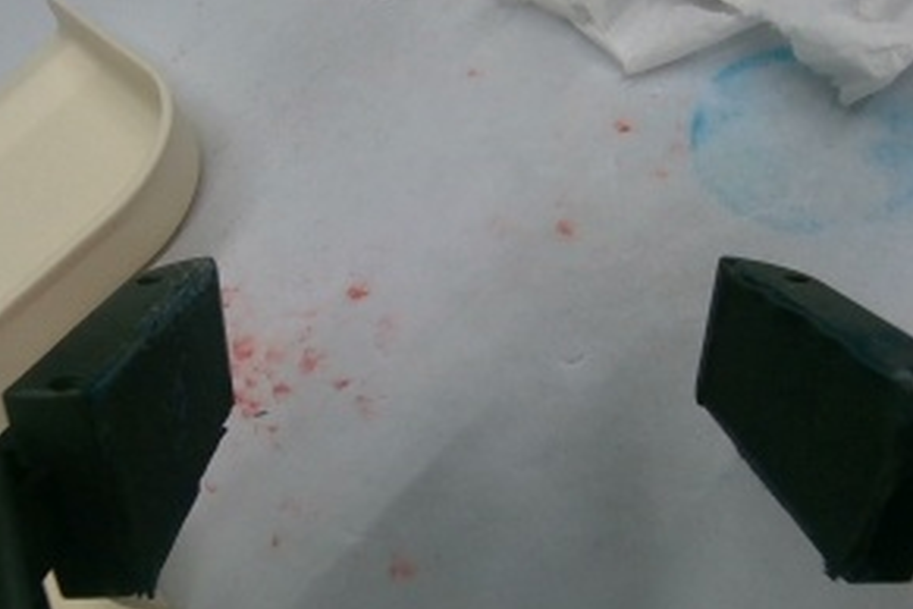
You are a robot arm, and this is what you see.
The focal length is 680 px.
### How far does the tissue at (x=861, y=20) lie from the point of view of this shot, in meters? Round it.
0.14 m

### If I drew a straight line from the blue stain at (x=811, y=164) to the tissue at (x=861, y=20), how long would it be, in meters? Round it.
0.04 m

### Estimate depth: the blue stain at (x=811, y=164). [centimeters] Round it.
14 cm

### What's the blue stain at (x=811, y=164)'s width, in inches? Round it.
2 in

